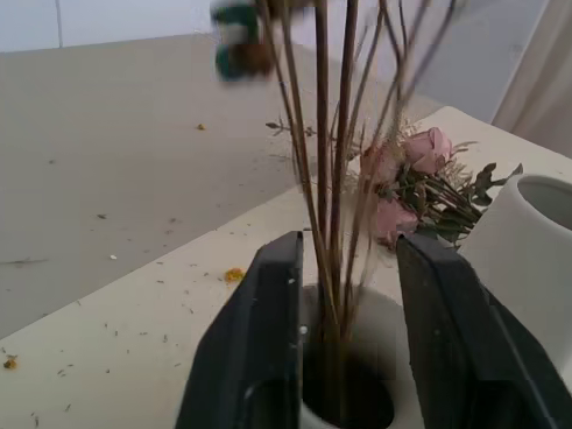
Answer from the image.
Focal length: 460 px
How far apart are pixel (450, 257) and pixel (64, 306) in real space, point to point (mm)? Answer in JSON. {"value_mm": 256}
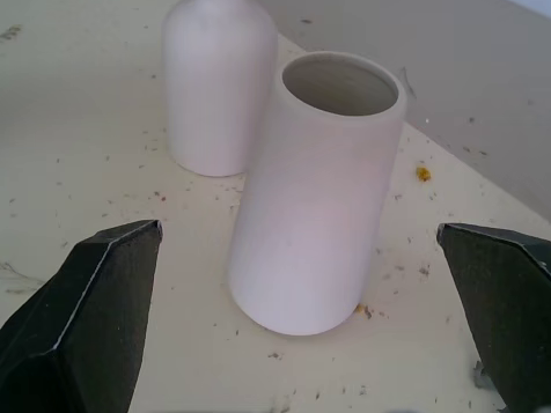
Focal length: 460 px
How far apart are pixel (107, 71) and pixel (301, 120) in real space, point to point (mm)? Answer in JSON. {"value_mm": 308}
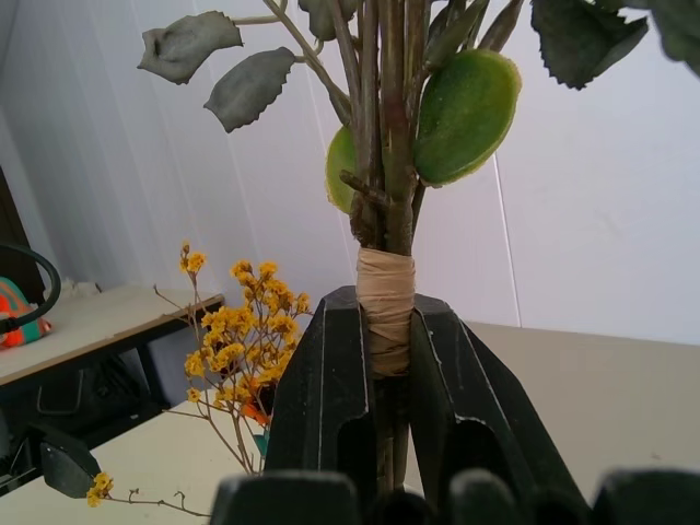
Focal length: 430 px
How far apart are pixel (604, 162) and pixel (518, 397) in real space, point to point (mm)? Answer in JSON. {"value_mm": 625}
